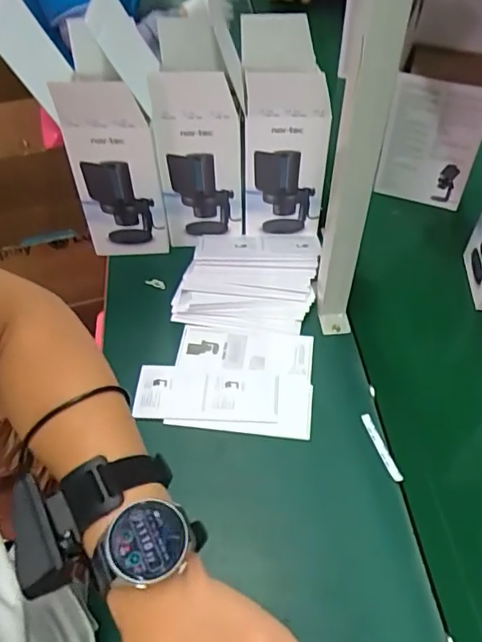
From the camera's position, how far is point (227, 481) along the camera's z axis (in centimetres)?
63.7

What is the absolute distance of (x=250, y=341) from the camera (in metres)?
0.755

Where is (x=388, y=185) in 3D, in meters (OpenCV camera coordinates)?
(0.261, -0.240, 0.935)

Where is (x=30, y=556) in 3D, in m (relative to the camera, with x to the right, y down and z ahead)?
(-0.128, 0.143, 0.351)

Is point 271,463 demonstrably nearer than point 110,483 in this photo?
No

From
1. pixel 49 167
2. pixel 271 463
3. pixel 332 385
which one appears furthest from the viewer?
pixel 49 167

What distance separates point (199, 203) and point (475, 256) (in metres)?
0.419

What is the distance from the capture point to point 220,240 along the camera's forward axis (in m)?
0.829

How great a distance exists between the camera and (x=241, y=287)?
0.778m

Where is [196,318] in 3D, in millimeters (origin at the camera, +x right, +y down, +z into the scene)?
(-62, -5, 768)

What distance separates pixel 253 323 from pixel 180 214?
201mm

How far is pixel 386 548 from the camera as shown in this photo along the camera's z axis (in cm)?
59.1

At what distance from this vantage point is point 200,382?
71.2 cm

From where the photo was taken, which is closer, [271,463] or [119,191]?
[271,463]

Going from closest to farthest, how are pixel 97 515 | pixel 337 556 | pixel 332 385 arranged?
pixel 97 515 → pixel 337 556 → pixel 332 385

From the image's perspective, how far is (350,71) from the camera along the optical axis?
111.8cm

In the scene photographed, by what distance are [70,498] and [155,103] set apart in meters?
0.484

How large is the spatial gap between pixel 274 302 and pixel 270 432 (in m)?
0.188

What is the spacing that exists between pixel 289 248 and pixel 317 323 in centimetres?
12.2

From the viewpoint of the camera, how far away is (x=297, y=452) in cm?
66.0

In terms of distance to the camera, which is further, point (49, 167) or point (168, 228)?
point (49, 167)

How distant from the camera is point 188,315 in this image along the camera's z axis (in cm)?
76.8

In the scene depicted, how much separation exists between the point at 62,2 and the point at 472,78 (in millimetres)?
748
